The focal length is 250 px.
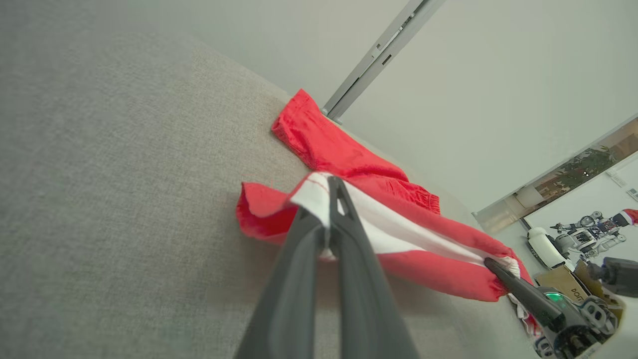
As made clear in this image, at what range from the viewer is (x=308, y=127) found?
0.335 m

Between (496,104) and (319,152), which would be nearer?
(319,152)

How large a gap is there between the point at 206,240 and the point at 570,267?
368.8 cm

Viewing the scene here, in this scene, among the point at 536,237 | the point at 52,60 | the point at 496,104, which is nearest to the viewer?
the point at 52,60

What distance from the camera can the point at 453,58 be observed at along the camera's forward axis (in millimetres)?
754

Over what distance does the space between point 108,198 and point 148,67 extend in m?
0.162

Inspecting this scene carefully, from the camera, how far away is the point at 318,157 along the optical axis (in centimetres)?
30.7

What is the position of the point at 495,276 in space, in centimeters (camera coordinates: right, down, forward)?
(20.4, 12.1, 27.2)

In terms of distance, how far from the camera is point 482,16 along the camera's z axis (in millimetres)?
673

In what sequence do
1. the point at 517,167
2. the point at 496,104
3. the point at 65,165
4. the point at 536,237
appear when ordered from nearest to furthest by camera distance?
1. the point at 65,165
2. the point at 496,104
3. the point at 517,167
4. the point at 536,237

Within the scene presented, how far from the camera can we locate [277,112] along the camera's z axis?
34.7 centimetres

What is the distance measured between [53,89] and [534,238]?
3.847 meters

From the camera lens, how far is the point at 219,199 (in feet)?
0.662

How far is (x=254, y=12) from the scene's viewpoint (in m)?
0.640

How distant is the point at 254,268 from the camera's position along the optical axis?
0.187 meters

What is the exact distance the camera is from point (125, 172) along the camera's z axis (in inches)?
6.66

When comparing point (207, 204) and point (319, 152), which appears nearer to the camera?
point (207, 204)

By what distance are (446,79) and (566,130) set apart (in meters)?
0.629

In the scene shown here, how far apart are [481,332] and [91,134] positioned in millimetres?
500

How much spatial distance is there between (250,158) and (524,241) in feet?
12.630

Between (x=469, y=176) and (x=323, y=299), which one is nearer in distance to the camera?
(x=323, y=299)

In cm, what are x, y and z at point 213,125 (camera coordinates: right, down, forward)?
(-10.9, -4.8, 24.9)

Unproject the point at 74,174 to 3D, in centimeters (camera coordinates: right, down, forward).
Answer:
(-15.8, 0.2, 14.9)
